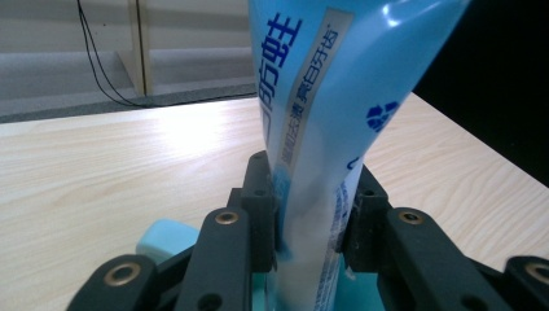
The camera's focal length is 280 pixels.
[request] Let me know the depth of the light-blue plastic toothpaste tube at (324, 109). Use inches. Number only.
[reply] 2.3
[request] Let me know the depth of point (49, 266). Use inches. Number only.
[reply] 7.4
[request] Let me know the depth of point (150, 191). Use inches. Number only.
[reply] 9.8
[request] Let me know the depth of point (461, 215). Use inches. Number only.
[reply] 12.7
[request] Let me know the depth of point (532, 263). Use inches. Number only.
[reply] 2.3
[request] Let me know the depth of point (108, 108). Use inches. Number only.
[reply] 48.7
